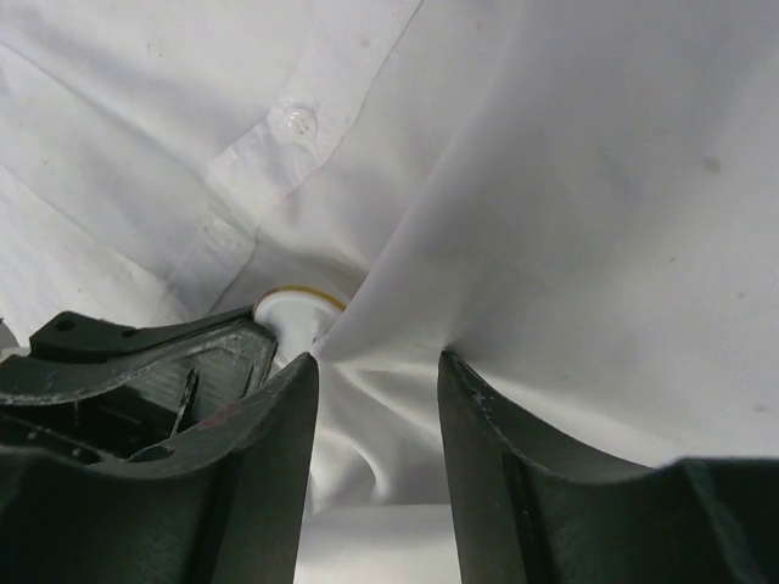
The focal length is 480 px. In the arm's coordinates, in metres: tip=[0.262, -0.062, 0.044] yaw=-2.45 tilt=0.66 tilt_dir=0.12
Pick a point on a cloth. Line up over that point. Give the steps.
Cloth: at (528, 187)
Where the gripper would land: (397, 342)
Gap right in the image ≈ 0.032 m
Gap up in the image ≈ 0.056 m
Image right, in the arm's axes = (cos(yaw), sin(yaw)) = (cos(-2.45), sin(-2.45)) = (-0.770, -0.638)
Image up, in the arm's axes = (-sin(yaw), cos(yaw)) = (0.638, -0.770)
Move = gap right · image right + gap up · image up = 0.032 · (-0.770, -0.638) + 0.056 · (0.638, -0.770) = (0.011, -0.064) m
Goal = tip + move = (0.262, -0.062) + (0.011, -0.064) = (0.273, -0.126) m
Length of the move = √(0.011² + (-0.064)²) = 0.065 m
Lined up before moving (within 0.02 m)? 0.065 ≥ 0.02, so no
